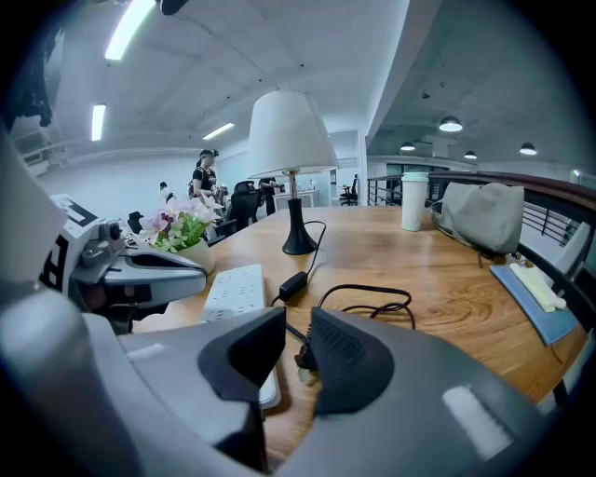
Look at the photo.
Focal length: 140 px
Find the distance between the spot at (332, 129) and the camera.
approx. 321 centimetres
What distance separates the spot at (209, 259) from the camera?
approx. 31 centimetres
the depth at the spot at (346, 173)?
approx. 458 centimetres
If I drew a straight line from the spot at (402, 253) to the spot at (332, 129), how long would it be?
approx. 429 centimetres
the depth at the spot at (402, 253)?
approx. 28 centimetres
